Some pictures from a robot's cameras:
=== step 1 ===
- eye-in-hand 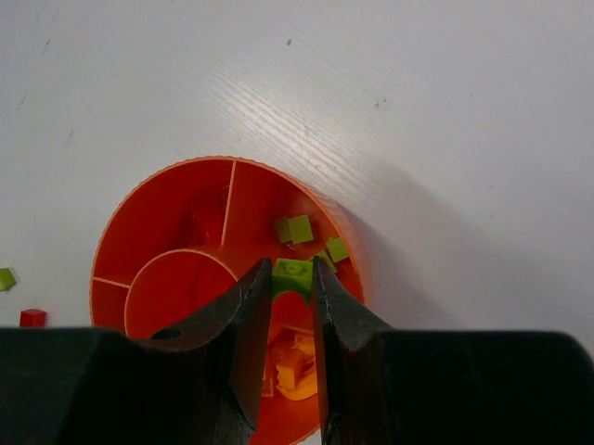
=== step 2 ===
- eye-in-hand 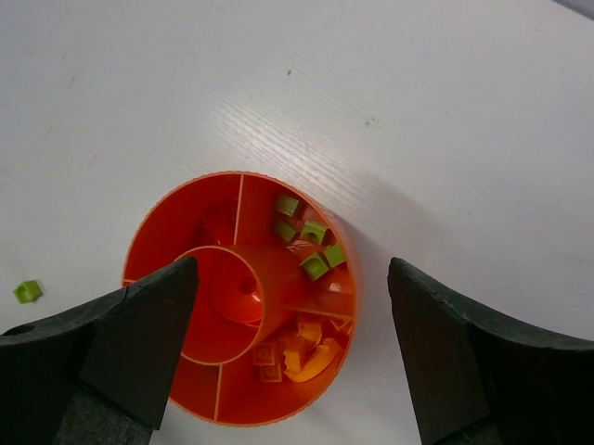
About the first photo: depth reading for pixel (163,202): 0.208 m.
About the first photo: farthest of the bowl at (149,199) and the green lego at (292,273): The bowl.
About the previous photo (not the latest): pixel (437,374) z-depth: 0.031 m.
